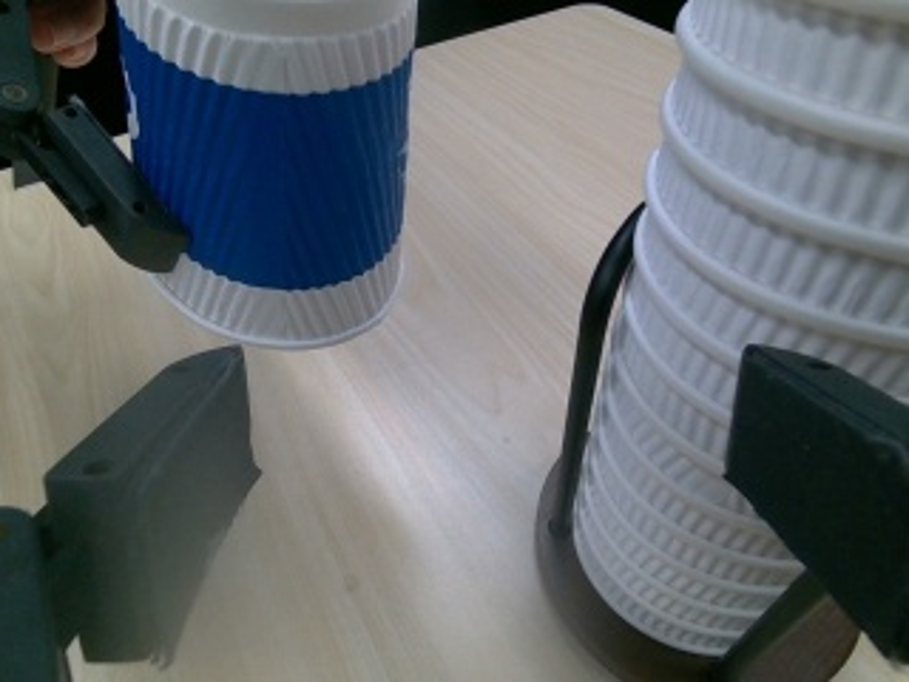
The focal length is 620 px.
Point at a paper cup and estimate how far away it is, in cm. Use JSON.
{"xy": [268, 80], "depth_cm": 11.6}
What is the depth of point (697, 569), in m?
0.157
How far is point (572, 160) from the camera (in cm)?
40.8
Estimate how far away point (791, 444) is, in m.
0.082
